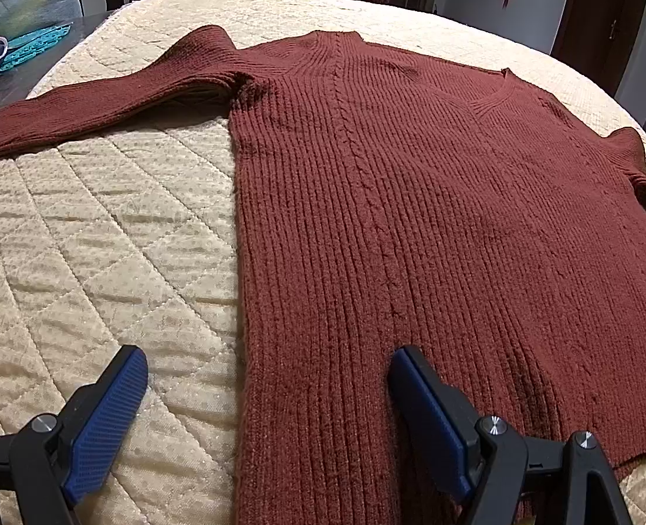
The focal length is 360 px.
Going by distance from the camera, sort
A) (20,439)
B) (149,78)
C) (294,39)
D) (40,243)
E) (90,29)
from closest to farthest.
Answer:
1. (20,439)
2. (40,243)
3. (149,78)
4. (294,39)
5. (90,29)

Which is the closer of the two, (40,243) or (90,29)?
(40,243)

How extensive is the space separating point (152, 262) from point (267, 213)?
52 millimetres

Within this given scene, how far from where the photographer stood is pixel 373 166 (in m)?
0.179

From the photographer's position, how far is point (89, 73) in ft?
0.794

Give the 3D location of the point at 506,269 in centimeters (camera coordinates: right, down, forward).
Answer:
(8.4, 0.4, 14.9)

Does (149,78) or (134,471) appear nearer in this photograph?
(134,471)

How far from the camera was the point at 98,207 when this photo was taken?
0.147 meters

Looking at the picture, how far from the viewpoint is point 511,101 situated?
0.286 meters

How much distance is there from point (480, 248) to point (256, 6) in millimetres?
460

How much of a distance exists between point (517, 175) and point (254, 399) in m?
0.200

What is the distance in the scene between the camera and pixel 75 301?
0.377ft

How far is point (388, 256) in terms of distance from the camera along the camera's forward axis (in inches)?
5.67

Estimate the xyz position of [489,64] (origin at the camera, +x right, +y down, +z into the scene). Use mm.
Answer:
(223, -244, 375)

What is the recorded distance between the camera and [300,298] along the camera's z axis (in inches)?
5.02

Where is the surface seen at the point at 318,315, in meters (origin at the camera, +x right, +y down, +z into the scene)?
(-0.001, 0.018, 0.124)

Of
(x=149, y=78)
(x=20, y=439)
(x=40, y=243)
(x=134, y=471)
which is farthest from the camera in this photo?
(x=149, y=78)

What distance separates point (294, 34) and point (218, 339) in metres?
0.346

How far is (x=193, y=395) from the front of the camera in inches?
4.10

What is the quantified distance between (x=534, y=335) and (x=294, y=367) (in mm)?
100

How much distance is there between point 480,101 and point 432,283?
21.7 cm

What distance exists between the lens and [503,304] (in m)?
0.138

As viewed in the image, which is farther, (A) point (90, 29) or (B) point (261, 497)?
(A) point (90, 29)
